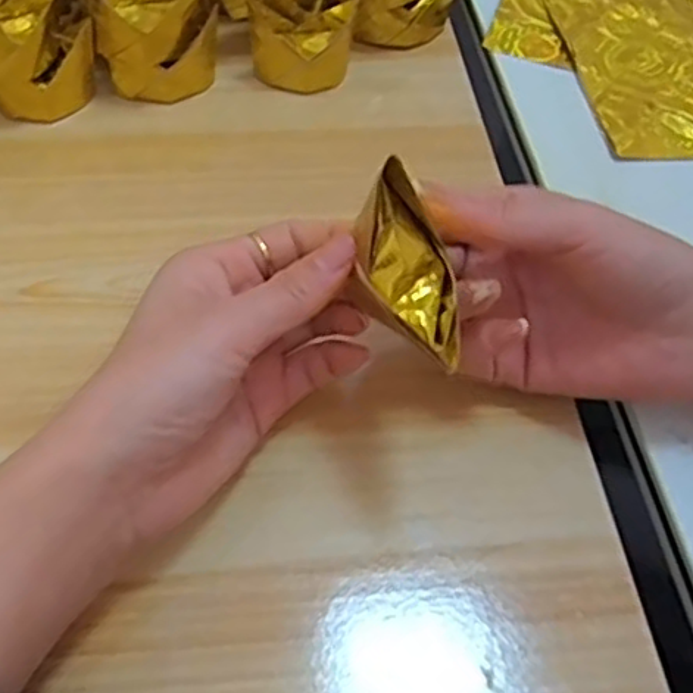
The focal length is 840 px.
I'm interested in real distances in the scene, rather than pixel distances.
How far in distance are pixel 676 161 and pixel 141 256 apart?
254 mm

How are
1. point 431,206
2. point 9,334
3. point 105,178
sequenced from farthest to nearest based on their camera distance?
point 105,178, point 9,334, point 431,206

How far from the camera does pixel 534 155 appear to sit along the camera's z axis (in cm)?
39.9

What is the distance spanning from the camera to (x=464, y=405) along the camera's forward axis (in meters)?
0.328

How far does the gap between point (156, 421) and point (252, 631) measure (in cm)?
8.4

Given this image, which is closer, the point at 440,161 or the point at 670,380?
the point at 670,380

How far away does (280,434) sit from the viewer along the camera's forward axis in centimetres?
32.0

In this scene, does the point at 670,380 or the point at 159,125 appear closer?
the point at 670,380

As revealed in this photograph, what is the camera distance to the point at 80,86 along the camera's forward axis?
0.396m

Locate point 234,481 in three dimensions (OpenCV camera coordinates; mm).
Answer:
(-41, 46, 309)

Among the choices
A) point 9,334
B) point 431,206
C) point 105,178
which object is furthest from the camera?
point 105,178

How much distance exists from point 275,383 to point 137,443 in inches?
2.76

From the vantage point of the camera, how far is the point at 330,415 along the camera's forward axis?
0.325m

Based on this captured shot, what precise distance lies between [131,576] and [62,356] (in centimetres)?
9.3

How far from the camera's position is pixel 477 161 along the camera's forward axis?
16.01 inches

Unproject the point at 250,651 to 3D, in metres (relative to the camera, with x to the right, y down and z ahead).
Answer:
(-0.031, 0.093, 0.278)

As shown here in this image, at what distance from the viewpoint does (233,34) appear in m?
0.431

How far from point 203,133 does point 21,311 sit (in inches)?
5.16

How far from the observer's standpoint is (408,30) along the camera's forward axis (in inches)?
17.53

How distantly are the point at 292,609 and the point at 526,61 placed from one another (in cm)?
30.1

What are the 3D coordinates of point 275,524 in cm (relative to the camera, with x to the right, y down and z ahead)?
(-2.6, 6.0, 30.2)

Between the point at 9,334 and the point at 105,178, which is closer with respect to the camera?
the point at 9,334

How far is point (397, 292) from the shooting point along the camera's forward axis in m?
0.266
